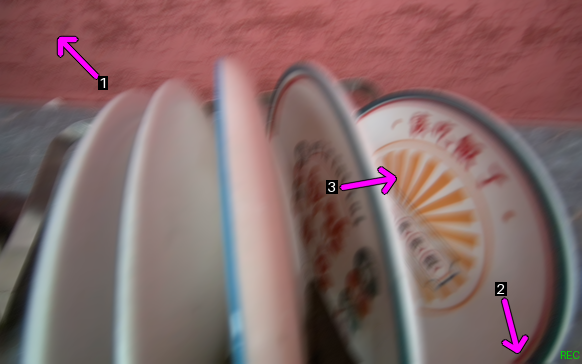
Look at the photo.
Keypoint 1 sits 28 cm from the camera.
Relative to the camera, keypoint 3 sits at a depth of 16 cm.
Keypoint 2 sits 9 cm from the camera.
